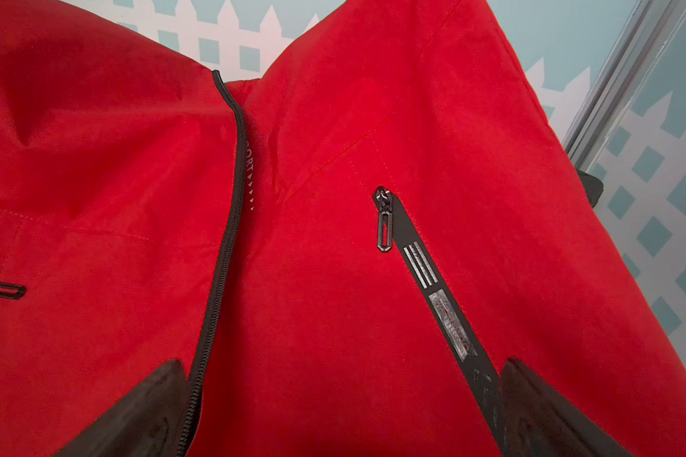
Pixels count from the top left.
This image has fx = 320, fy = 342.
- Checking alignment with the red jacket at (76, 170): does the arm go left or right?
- For the red jacket at (76, 170), it's left.
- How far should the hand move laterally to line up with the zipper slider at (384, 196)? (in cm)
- I'd say 2.6 centimetres right.
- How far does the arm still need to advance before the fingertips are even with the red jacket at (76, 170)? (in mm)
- Still 141 millimetres.
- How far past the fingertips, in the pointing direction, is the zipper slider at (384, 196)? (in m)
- 0.129 metres ahead.
